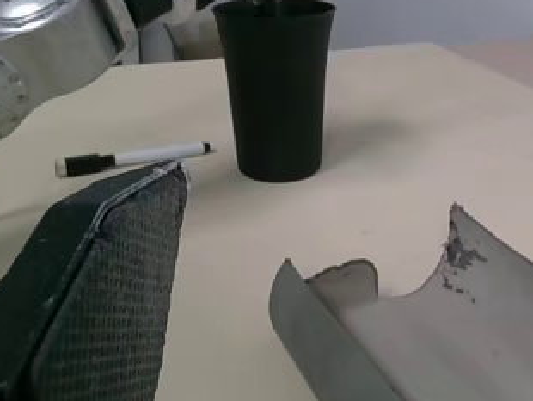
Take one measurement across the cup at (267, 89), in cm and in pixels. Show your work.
True size ≈ 6.4 cm
Edges: (229, 89), (324, 89)
Size in the image = 324 - 229 = 95 px
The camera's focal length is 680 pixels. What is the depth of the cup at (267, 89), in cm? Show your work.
Depth = focal length · true size / size in the image = 680 · 6.4 / 95 = 45.8 cm
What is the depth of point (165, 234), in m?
0.090
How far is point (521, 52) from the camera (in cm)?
84.0
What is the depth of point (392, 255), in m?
0.382
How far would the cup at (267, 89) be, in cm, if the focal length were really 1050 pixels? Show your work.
Depth = focal length · true size / size in the image = 1050 · 6.4 / 95 = 70.7 cm
